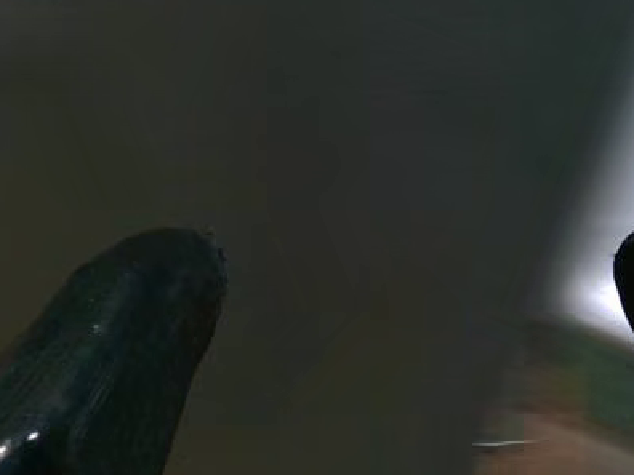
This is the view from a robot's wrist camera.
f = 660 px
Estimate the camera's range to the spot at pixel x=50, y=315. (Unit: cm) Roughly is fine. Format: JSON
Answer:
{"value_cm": 7}
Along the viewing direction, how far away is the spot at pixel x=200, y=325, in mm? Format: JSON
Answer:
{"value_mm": 86}
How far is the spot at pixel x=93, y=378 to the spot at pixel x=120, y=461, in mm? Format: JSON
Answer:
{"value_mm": 10}
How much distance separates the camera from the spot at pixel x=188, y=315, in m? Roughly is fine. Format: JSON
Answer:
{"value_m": 0.08}
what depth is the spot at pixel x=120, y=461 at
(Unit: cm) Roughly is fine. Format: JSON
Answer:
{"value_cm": 7}
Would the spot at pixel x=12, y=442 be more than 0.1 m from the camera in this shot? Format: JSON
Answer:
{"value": false}
